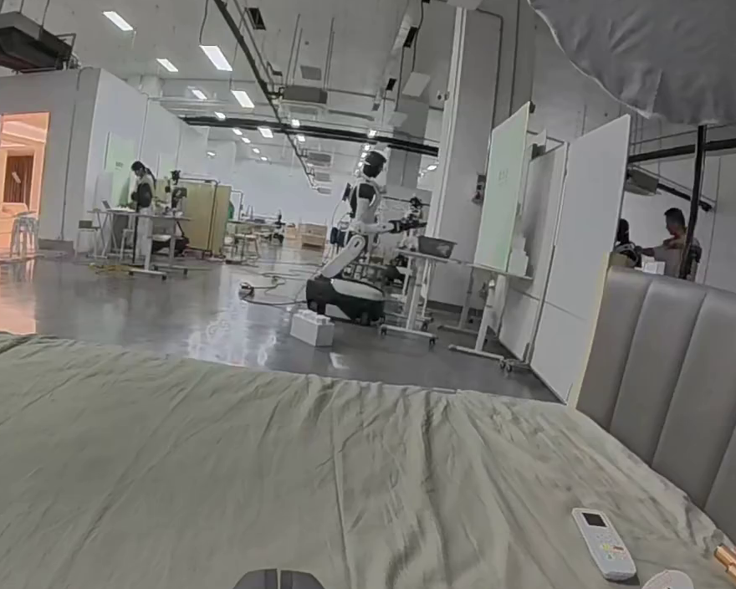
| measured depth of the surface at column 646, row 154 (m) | 8.00 |
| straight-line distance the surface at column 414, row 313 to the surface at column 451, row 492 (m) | 4.03 |
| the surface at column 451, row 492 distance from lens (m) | 0.60 |
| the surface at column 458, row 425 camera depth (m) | 0.84 |
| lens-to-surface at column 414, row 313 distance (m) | 4.61 |
